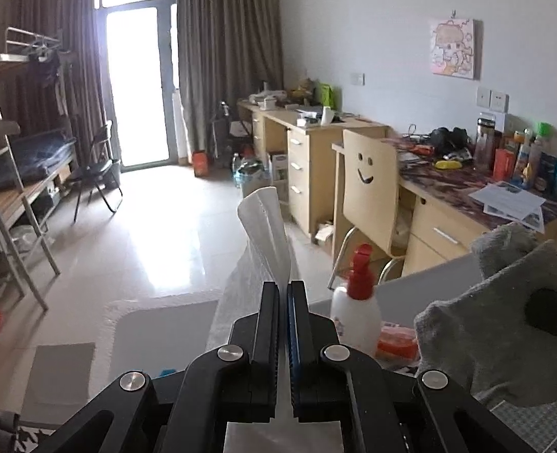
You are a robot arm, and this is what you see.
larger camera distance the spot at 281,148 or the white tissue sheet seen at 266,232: the spot at 281,148
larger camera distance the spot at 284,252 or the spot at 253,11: the spot at 253,11
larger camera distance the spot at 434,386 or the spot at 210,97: the spot at 210,97
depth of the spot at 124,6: 2.62m
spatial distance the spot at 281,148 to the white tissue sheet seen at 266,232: 2.50m
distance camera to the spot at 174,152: 3.59m
